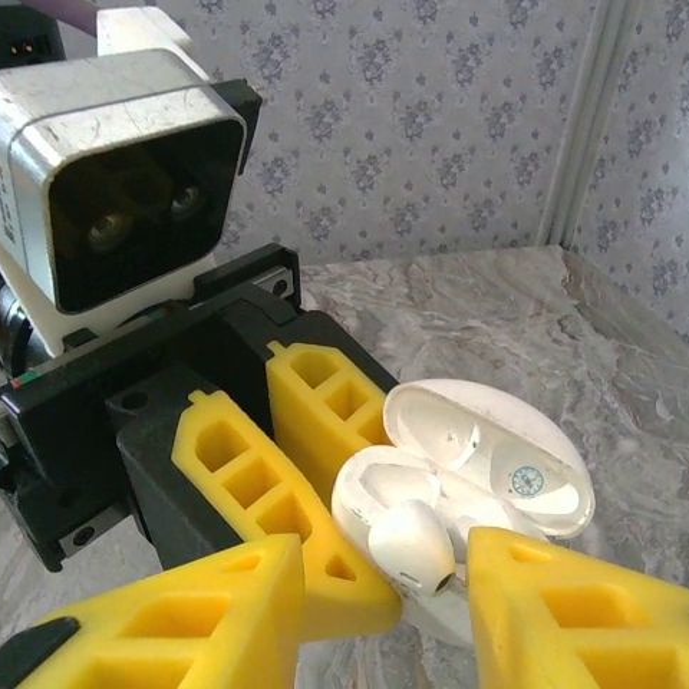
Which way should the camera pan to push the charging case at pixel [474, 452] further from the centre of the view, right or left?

Left.

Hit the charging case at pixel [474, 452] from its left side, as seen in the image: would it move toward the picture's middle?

No.

